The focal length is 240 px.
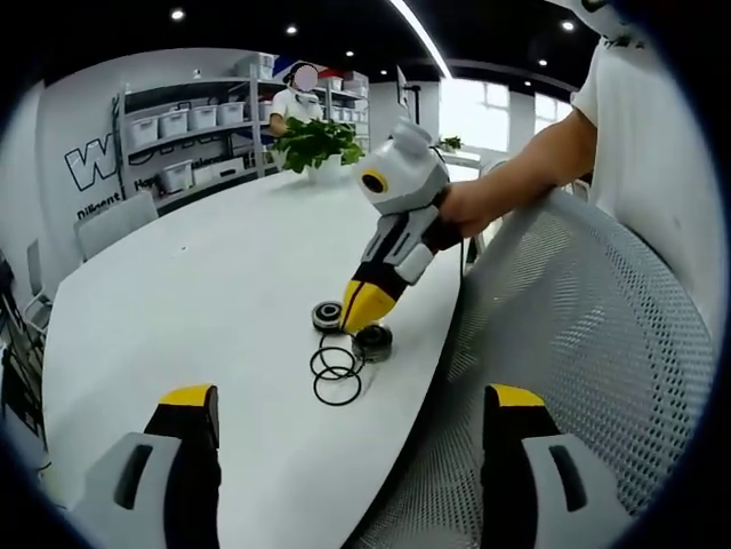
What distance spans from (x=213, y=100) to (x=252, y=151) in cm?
93.1

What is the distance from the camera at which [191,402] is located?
0.242 feet

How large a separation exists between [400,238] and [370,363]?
12.5cm

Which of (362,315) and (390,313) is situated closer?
(362,315)

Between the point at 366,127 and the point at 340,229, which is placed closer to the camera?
the point at 340,229

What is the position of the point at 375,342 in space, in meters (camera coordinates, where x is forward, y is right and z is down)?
(0.232, 0.014, 0.062)

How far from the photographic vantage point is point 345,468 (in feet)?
0.47

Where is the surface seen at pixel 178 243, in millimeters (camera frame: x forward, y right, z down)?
(535, -514, -101)

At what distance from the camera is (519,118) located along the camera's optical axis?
10.996 ft

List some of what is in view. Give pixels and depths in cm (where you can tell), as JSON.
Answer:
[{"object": "rings", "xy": [334, 373]}, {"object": "potted plant", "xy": [314, 142], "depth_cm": 81.3}]

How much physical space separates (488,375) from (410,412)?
0.08 meters

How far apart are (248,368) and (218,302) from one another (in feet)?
0.48

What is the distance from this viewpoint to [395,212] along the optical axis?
0.24 m

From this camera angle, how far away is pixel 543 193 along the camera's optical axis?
0.759 ft

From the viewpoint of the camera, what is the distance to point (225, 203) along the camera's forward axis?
86.2cm

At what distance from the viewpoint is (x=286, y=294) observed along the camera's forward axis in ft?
1.09

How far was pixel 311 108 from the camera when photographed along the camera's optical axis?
4.694 ft

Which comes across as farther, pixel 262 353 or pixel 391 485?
pixel 262 353
